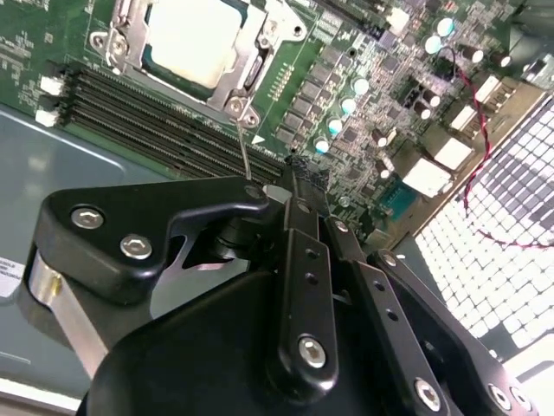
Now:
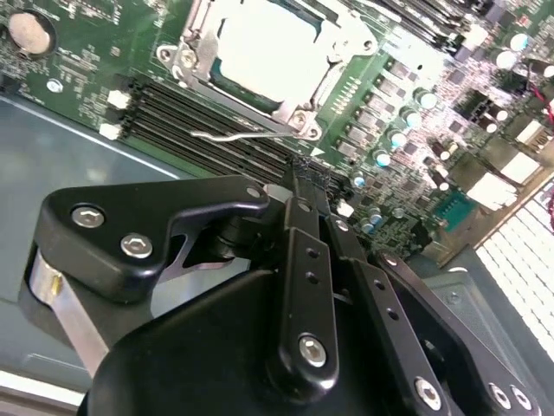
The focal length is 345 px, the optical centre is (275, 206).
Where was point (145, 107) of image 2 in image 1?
[82, 94]
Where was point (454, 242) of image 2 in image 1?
[398, 230]
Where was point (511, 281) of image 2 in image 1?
[440, 266]
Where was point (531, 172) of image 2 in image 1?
[464, 158]
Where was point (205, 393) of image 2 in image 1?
on the gripper
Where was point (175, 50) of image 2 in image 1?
[106, 37]
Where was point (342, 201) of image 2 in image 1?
hidden
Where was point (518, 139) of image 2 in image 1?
[452, 125]
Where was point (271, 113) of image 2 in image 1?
[206, 100]
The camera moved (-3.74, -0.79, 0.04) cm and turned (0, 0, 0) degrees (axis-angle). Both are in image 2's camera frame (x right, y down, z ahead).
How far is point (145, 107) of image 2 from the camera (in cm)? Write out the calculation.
In image 1: (82, 94)
Lens distortion: small
Without the rotation = (82, 94) rotated by (0, 0, 0) degrees = (82, 94)
Parallax in x = 82 - 145 = -63 px
Pixels from centre = 82 - 275 = -193 px
Depth = (focal length * move right - pixels from centre * move ahead) / parallax = (345 * (-3.74) - (-193) * 0.04) / (-63) = (-1290.3 - (-7.72)) / (-63) = -1282.58 / (-63) = 20.4 cm
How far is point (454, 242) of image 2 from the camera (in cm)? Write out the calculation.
In image 1: (398, 230)
Lens distortion: small
Without the rotation = (398, 230) rotated by (0, 0, 0) degrees = (398, 230)
Parallax in x = 398 - 454 = -56 px
Pixels from centre = 398 - 275 = 123 px
Depth = (focal length * move right - pixels from centre * move ahead) / parallax = (345 * (-3.74) - 123 * 0.04) / (-56) = (-1290.3 - 4.92) / (-56) = -1295.22 / (-56) = 23.1 cm
